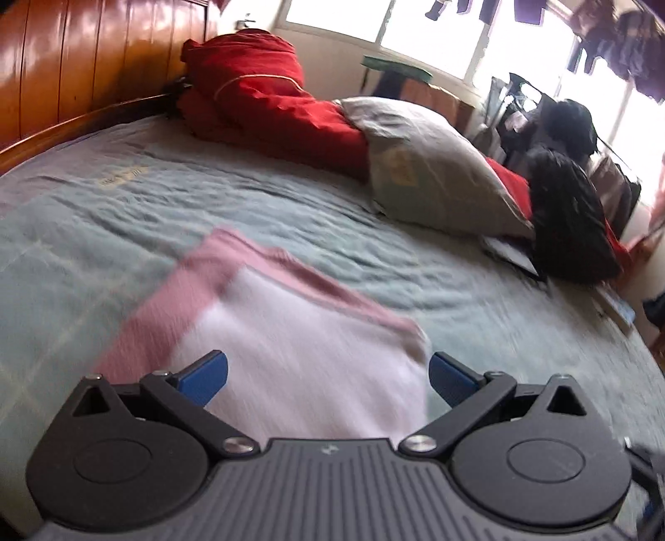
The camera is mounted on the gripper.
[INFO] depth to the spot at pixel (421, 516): 4 cm
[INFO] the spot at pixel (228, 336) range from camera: 21 cm
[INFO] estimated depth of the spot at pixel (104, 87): 56 cm
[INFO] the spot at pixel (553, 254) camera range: 66 cm
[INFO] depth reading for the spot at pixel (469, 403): 8 cm
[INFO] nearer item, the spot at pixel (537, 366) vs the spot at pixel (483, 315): the spot at pixel (537, 366)
